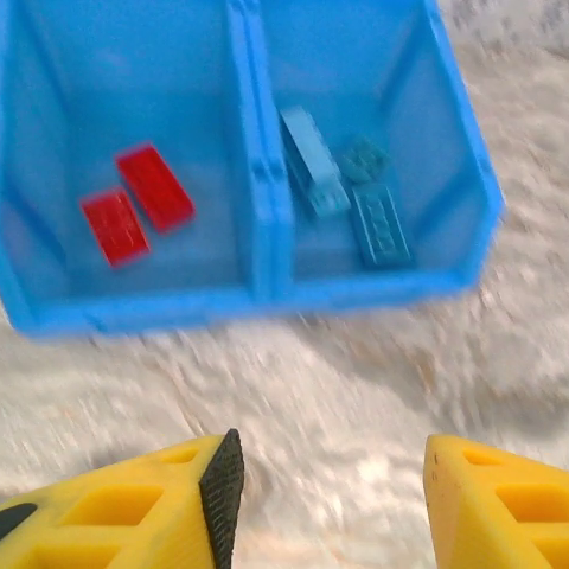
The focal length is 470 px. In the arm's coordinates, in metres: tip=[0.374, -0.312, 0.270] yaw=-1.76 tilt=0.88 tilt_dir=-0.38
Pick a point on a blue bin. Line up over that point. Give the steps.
Blue bin: at (234, 311)
Where the gripper would land: (244, 479)
Gap right in the image ≈ -0.017 m
Gap up in the image ≈ 0.101 m
Image right, in the arm's axes = (cos(yaw), sin(yaw)) = (cos(-1.76), sin(-1.76)) = (-0.188, -0.982)
Image up, in the arm's axes = (-sin(yaw), cos(yaw)) = (0.982, -0.188)
Move = gap right × image right + gap up × image up = -0.017 × (-0.188, -0.982) + 0.101 × (0.982, -0.188) = (0.102, -0.002) m
New position = tip + move = (0.374, -0.312) + (0.102, -0.002) = (0.476, -0.314) m
Length of the move = √(0.102² + (-0.002)²) = 0.102 m
Already lined up (within 0.02 m)? 0.102 ≥ 0.02, so no
